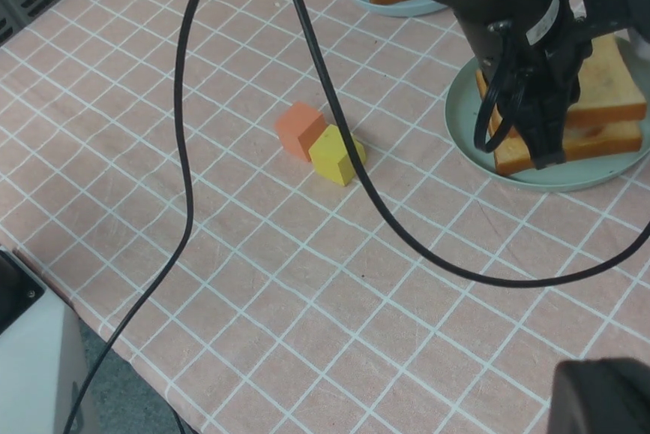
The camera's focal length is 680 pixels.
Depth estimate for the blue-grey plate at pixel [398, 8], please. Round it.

72 centimeters

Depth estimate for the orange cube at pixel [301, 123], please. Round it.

62 centimeters

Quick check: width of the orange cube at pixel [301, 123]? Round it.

4 centimeters

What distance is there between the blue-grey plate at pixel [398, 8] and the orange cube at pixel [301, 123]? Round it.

20 centimeters

